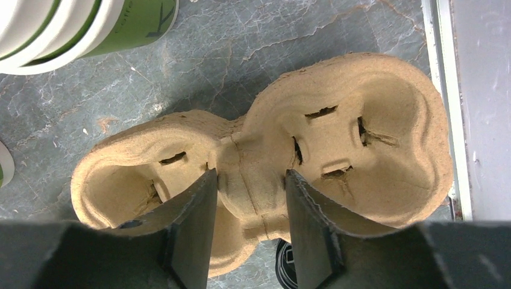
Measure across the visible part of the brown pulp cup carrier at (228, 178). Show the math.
True size ≈ 21.6 cm
Endpoints: (78, 217), (446, 122)
Apparent size = √((446 − 78)² + (217 − 122)²) = 380 px
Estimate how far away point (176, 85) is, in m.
0.21
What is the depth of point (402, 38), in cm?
18.8
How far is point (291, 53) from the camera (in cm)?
19.5
